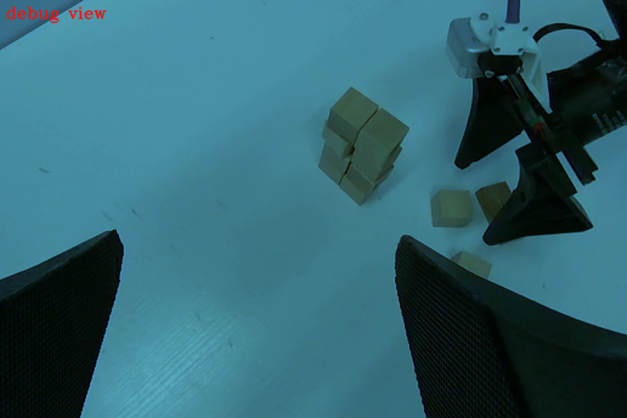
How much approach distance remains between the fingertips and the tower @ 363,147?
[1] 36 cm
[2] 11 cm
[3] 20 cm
3
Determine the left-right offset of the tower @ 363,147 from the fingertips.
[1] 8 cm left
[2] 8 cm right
2
